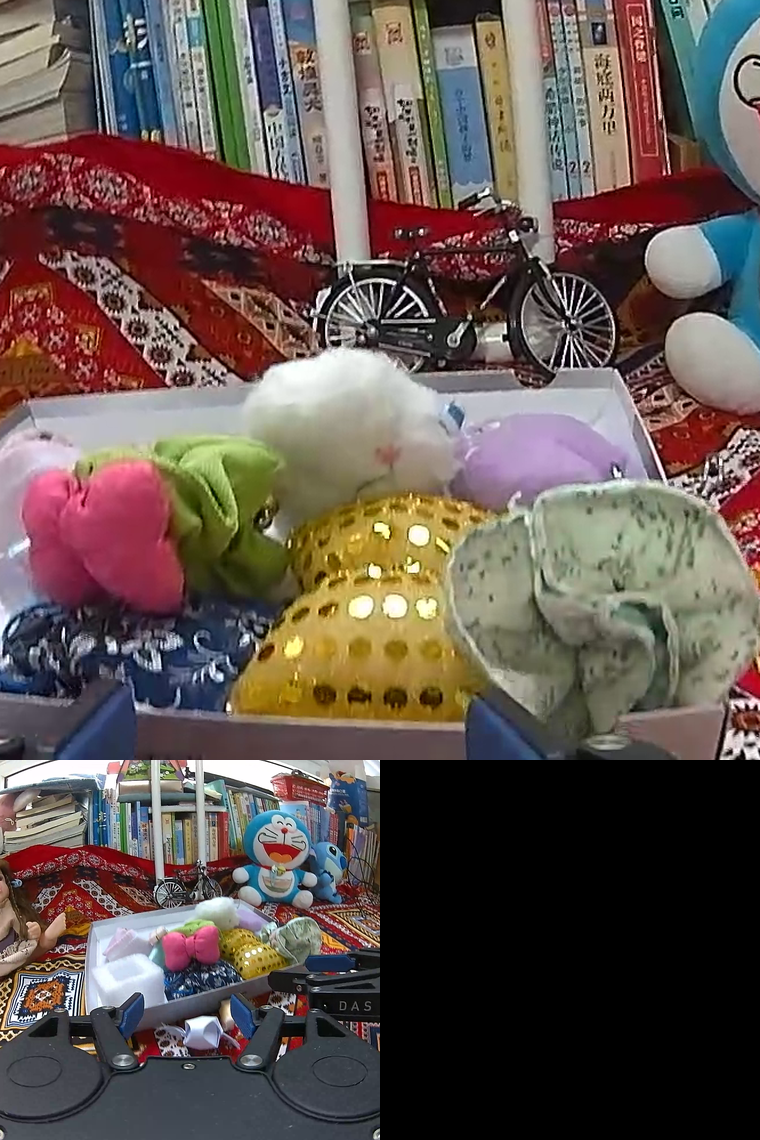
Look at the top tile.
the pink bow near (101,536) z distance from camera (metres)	0.229
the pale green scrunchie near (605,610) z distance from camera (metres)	0.181
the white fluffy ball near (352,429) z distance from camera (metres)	0.267
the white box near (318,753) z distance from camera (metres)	0.196
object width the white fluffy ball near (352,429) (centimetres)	6.2
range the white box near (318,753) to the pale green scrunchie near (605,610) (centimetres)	7.5
